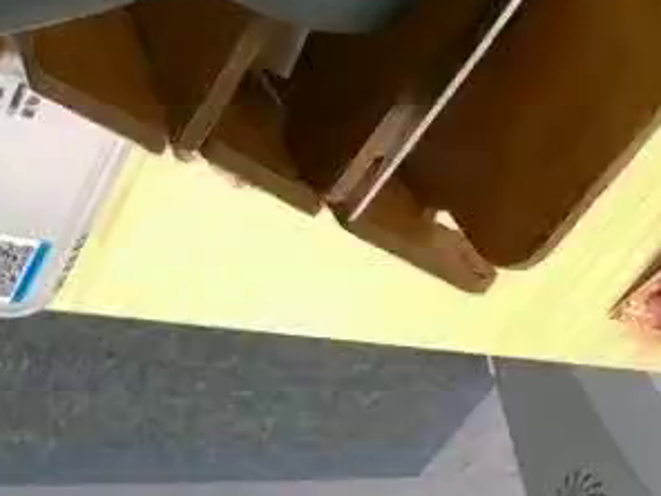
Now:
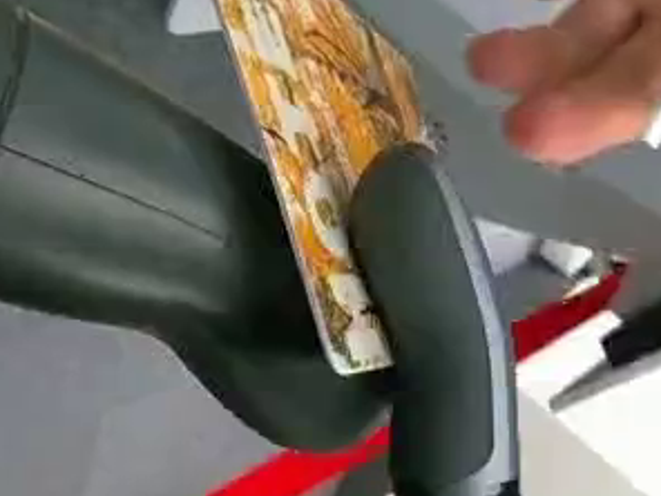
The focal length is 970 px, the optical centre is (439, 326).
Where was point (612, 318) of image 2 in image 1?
out of view
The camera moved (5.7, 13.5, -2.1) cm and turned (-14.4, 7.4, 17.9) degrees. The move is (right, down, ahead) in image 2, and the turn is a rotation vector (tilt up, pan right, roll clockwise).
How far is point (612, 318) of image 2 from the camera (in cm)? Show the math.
Match in image 1: out of view, so can't triangulate
Depth by eye ≈ 133.0 cm
